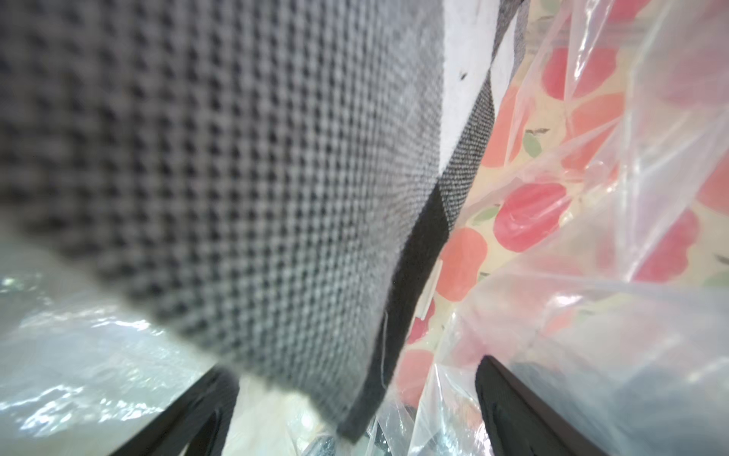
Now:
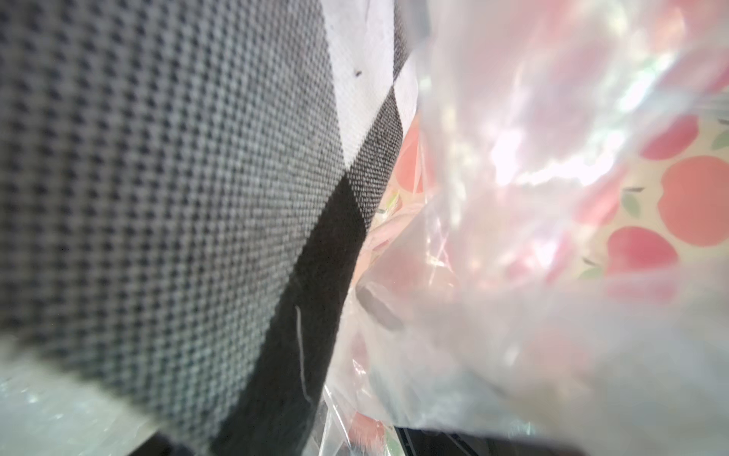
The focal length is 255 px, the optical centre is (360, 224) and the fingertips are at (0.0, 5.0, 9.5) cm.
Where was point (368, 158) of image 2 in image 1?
[459, 158]
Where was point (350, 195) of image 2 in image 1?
[439, 201]
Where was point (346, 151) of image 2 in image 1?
[442, 158]
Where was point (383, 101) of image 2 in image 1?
[479, 90]
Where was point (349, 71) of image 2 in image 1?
[456, 77]
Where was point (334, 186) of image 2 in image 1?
[428, 195]
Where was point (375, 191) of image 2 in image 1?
[462, 192]
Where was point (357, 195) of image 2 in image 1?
[445, 199]
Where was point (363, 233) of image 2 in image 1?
[446, 235]
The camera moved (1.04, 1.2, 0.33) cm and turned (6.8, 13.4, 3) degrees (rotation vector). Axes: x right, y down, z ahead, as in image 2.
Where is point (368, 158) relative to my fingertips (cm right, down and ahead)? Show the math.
In image 1: (459, 158)
Lens distortion: small
Without the rotation = (459, 158) rotated by (-6.8, -13.4, -3) degrees = (391, 189)
Parallax in y = 189 - 158 = 31 px
Pixels from centre = 189 - 224 = -35 px
Depth = (focal length * move down - pixels from centre * move ahead) / parallax = (255 * 1.2 - (-35) * 0.33) / 31 = (306 - (-11.55)) / 31 = 317.55 / 31 = 10.2 cm
Right of the camera: about 0.3 cm
Down from the camera: about -2.5 cm
From the fingertips = (right, down, depth) - fingertips = (0.3, -2.5, 10.2) - (0.0, 5.0, 9.5) = (0.3, -7.5, 0.7) cm
Between the fingers? no
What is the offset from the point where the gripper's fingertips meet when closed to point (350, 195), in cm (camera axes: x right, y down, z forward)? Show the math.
In image 1: (439, 201)
Lens distortion: small
Without the rotation = (439, 201) rotated by (-6.8, -13.4, -3) degrees = (376, 229)
Parallax in y = 229 - 195 = 34 px
Pixels from centre = 229 - 224 = 5 px
Depth = (focal length * move down - pixels from centre * move ahead) / parallax = (255 * 1.2 - 5 * 0.33) / 34 = (306 - 1.65) / 34 = 304.35 / 34 = 9.0 cm
Right of the camera = (x - centre x) * depth / focal length = (350 - 360) * 9.0 / 255 = -0.4 cm
Down from the camera = (y - centre y) * depth / focal length = (195 - 224) * 9.0 / 255 = -1.0 cm
From the fingertips = (right, down, depth) - fingertips = (-0.4, -1.0, 9.0) - (0.0, 5.0, 9.5) = (-0.4, -6.0, -0.5) cm
Between the fingers? no
